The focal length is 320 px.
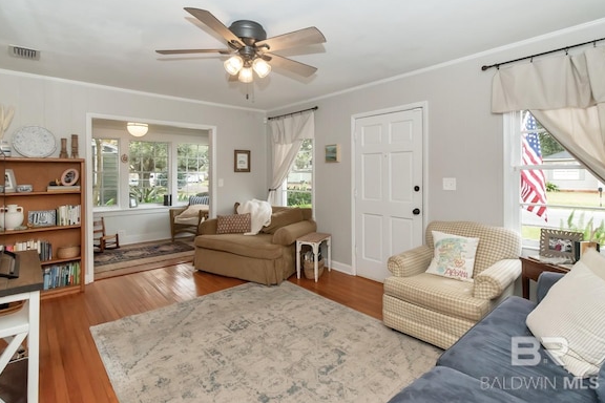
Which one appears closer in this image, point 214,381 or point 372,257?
point 214,381

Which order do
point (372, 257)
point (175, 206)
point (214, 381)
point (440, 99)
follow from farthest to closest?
point (175, 206), point (372, 257), point (440, 99), point (214, 381)

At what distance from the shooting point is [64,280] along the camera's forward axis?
141 inches

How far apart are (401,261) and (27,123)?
13.6 feet

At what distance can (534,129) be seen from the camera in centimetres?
270

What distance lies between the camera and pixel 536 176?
272 cm

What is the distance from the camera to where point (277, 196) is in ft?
17.3

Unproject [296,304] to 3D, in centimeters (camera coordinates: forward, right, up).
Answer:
(321, -6, -104)

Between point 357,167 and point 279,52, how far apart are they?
184 centimetres

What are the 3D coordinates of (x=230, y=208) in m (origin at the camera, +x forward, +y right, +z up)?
(5.16, -1.16, -0.11)

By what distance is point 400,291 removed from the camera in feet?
8.27

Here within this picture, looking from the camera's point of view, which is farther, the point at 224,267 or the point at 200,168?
the point at 200,168

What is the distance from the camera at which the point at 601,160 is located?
224 centimetres

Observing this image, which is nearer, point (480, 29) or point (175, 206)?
point (480, 29)

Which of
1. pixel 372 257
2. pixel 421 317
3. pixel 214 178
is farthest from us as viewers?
pixel 214 178

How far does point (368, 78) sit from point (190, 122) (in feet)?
8.55

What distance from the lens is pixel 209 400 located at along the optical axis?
6.16 feet

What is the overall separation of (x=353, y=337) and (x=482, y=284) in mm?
1047

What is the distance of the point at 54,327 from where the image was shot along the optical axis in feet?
9.06

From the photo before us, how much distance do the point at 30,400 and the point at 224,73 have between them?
303 centimetres

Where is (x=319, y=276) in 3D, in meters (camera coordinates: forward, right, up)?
(4.12, 0.23, -0.97)

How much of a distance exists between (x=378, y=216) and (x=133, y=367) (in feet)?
9.25

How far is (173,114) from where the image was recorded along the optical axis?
14.8ft
